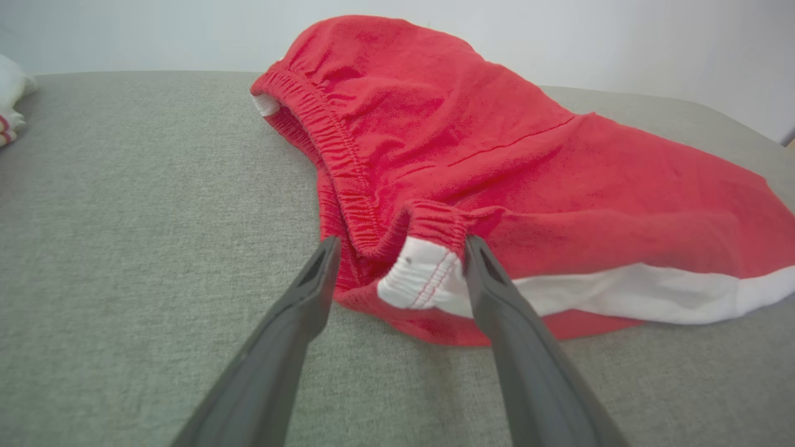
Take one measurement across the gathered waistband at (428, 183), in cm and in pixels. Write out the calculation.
Actual span ≈ 30.3 cm
Opposite edges: (255, 105), (727, 320)
Span in the image = √((727 - 255)² + (320 - 105)²) = 519 px
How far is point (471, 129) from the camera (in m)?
0.198
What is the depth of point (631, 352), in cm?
14.0
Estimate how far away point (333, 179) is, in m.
0.149
